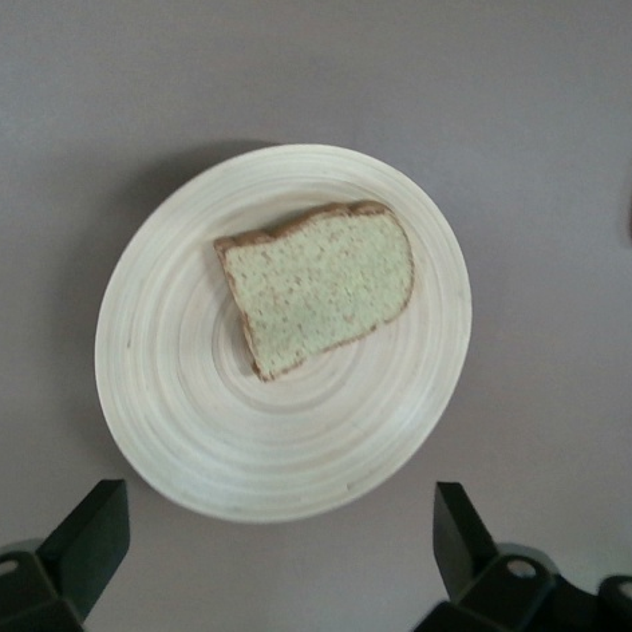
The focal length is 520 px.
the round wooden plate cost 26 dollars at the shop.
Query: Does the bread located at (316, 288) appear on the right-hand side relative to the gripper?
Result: yes
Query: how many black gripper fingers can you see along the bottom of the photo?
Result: two
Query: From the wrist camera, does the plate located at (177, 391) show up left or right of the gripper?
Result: left
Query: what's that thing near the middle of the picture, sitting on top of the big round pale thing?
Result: a slice of bread
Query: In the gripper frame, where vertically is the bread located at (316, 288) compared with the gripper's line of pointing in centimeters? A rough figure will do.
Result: up by 6 cm
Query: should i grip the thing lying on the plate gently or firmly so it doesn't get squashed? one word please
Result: gently
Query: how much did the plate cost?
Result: 26 dollars
